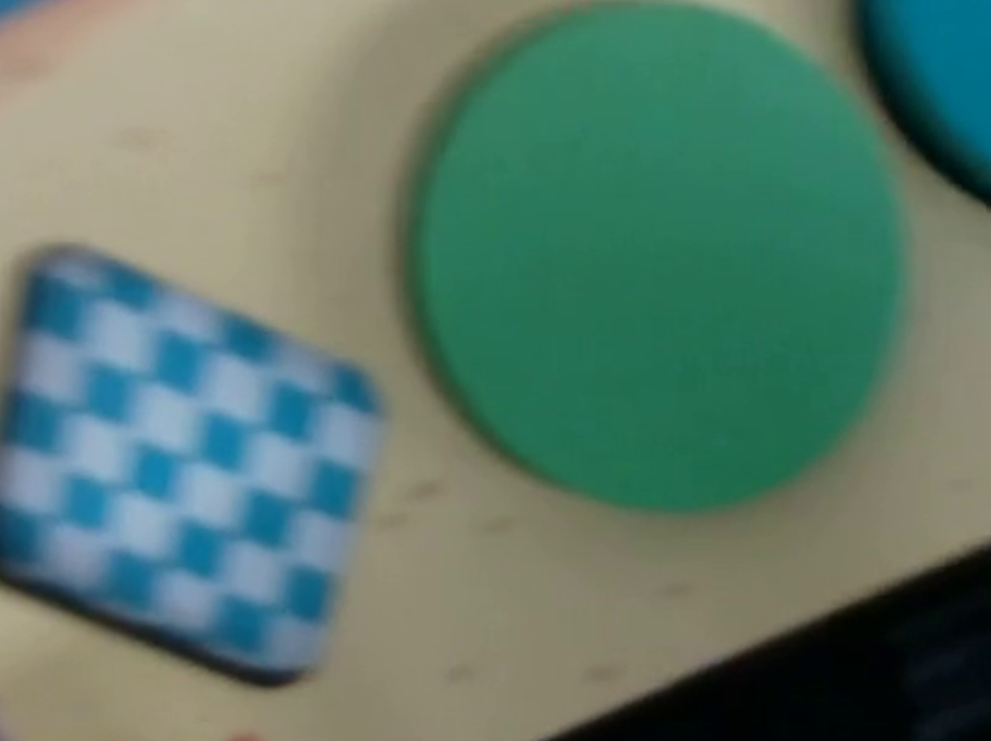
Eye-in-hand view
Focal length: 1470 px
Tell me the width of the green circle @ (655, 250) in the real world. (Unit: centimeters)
3.3 cm
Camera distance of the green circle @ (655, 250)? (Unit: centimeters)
9.9 cm
